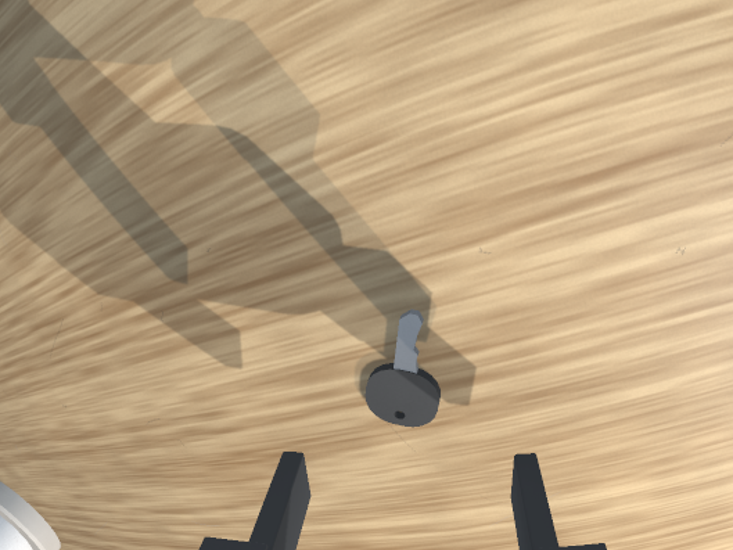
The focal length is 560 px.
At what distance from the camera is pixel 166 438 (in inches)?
9.77

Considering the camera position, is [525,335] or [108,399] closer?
[525,335]

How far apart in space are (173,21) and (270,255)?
0.080 m

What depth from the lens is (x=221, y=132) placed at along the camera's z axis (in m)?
0.163

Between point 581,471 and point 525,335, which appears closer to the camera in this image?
point 525,335

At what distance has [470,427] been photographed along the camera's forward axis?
19.3 cm

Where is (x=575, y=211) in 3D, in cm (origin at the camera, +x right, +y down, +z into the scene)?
(5.7, -1.8, 14.5)

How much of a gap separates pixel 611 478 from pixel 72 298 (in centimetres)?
23.2

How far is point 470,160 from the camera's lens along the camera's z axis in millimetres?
146

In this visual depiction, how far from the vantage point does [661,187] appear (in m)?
0.134

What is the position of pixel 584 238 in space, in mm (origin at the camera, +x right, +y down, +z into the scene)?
(61, -10, 148)

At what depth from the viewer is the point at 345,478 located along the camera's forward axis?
0.741 feet

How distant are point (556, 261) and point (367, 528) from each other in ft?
0.525

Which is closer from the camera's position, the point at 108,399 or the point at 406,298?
the point at 406,298

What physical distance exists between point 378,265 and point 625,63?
3.63 inches

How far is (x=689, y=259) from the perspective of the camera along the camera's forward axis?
0.464 ft

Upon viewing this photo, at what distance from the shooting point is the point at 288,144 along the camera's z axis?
159 mm
